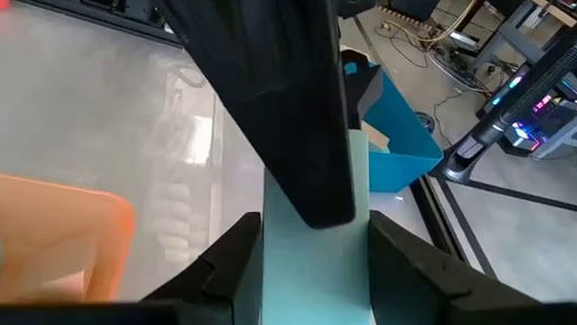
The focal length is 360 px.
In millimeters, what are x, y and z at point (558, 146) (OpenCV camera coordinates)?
(2070, -117, 2838)

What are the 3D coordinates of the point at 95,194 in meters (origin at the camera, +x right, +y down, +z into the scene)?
(-0.112, 0.019, 0.202)

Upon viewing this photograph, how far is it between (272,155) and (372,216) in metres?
0.035

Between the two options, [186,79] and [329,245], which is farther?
[186,79]

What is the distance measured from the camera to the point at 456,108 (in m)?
2.913

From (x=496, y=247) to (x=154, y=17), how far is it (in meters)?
1.947

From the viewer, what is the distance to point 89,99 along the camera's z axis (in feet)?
1.139

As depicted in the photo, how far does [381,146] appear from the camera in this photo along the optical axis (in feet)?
1.412

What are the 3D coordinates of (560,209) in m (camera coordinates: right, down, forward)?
(1.779, 0.306, 2.410)

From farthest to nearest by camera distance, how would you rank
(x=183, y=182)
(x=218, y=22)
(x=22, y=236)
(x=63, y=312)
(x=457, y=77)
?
(x=457, y=77)
(x=183, y=182)
(x=22, y=236)
(x=218, y=22)
(x=63, y=312)

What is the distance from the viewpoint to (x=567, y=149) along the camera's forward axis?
2926 millimetres

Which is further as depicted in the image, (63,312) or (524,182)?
(524,182)

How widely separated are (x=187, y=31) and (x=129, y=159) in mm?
264

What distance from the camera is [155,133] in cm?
35.0

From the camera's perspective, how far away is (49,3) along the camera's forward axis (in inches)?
16.51

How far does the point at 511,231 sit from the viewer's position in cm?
200.8

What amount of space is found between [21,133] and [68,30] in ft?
0.596

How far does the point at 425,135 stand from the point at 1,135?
0.415m

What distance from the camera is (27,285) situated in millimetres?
202

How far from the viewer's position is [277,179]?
0.086m

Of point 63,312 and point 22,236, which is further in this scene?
point 22,236

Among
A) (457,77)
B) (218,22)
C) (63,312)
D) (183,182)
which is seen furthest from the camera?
(457,77)

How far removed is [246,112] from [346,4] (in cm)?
9.5
